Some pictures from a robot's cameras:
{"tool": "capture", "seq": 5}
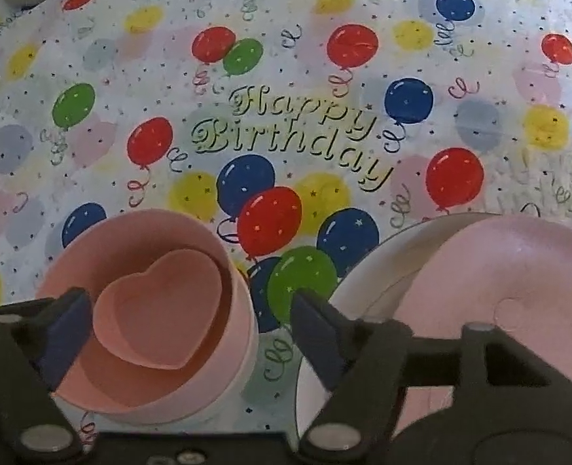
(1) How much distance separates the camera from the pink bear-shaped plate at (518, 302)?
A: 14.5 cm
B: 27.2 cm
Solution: B
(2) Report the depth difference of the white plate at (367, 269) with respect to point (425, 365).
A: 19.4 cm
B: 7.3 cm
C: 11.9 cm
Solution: A
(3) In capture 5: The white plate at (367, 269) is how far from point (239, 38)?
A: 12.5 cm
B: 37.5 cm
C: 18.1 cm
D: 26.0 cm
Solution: D
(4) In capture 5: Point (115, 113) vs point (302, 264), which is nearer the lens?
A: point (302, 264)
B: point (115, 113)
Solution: A
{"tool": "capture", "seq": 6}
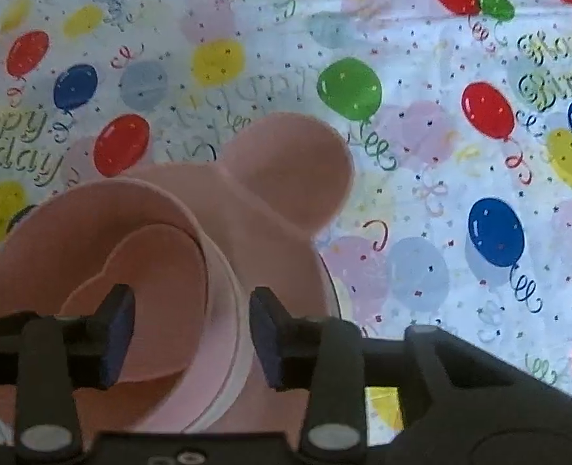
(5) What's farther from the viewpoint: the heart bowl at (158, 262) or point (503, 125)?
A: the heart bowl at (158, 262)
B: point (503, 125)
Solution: B
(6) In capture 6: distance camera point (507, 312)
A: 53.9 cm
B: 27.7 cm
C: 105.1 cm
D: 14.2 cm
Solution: B
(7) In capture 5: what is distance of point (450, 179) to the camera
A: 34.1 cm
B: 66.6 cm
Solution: A
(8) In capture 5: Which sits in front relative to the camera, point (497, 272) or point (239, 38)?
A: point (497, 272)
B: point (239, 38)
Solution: A
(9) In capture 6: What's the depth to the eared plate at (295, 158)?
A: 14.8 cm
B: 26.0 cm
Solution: B
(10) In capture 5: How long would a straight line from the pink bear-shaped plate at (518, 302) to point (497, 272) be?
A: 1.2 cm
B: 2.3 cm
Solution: B
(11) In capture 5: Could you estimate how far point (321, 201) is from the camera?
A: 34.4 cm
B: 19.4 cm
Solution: A
